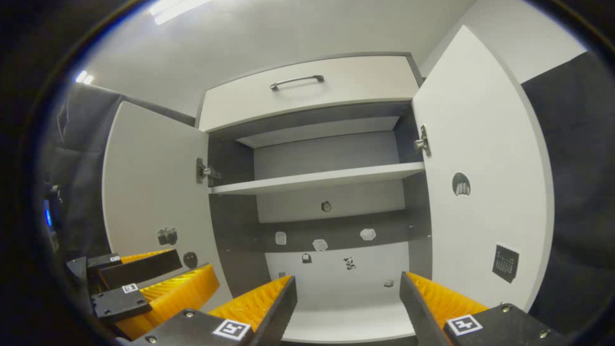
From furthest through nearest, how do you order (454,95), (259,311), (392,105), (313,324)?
(313,324), (392,105), (454,95), (259,311)

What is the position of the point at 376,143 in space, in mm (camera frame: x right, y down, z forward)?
(220, -113, 628)

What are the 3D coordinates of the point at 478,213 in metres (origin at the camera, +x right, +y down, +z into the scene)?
(0.215, 0.054, 0.185)

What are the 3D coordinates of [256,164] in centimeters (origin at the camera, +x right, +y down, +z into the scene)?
(-17.6, -3.7, 69.1)

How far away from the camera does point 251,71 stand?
0.45m

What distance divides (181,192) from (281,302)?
1.088ft

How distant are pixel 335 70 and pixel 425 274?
60.5 cm

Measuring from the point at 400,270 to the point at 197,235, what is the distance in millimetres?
634

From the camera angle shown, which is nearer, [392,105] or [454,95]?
[454,95]

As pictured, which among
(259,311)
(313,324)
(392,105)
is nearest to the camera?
(259,311)

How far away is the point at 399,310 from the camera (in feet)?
1.54

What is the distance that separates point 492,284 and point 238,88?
2.082 ft

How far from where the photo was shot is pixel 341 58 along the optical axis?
1.349 feet

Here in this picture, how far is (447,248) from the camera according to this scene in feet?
0.89

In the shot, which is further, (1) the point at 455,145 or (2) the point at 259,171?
(2) the point at 259,171

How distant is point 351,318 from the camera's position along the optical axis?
49.5cm

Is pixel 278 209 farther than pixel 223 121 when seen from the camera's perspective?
Yes

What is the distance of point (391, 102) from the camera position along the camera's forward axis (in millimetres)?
378

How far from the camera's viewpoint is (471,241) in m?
0.20

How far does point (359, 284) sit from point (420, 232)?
34.0cm

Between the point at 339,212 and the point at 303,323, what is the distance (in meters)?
0.46

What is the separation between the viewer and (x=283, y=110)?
40.9 cm

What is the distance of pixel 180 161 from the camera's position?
0.35 metres
